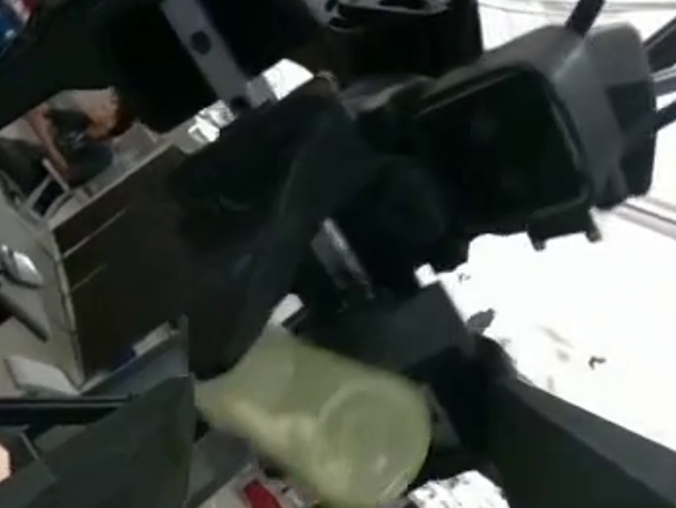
Camera distance of the spot at (302, 146)?
a: 162 mm b: 113 mm c: 232 mm d: 79 mm
a
Camera distance of the spot at (87, 334)?
a: 22144 mm b: 4613 mm c: 10106 mm d: 2105 mm
b
Camera distance of the spot at (183, 387)?
a: 64 mm b: 98 mm c: 41 mm d: 27 mm
b
Camera distance of the spot at (216, 310)?
a: 260 mm b: 135 mm
b
Camera distance of the spot at (408, 259)?
a: 475 mm b: 311 mm c: 133 mm d: 204 mm
d
Camera distance of the spot at (42, 83)?
a: 440 mm b: 689 mm
a
